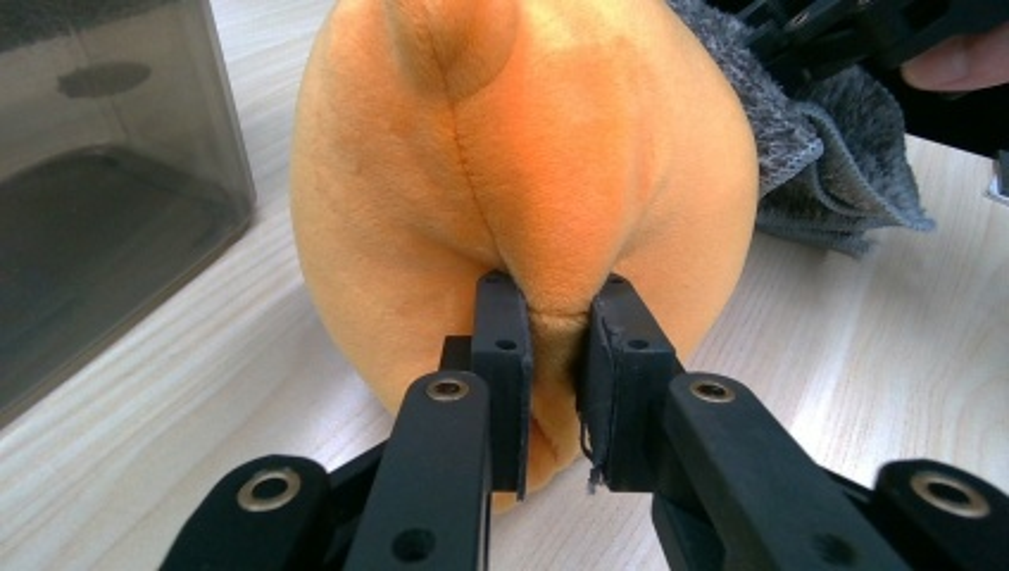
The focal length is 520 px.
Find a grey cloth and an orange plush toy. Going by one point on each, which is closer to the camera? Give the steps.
Grey cloth: pixel (838, 189), depth ≈ 17.4 cm
Orange plush toy: pixel (524, 136), depth ≈ 8.1 cm
Compare the depths: 8.1 < 17.4
Answer: orange plush toy
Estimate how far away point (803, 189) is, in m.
0.193
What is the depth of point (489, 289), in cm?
9.5
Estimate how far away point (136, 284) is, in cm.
17.9
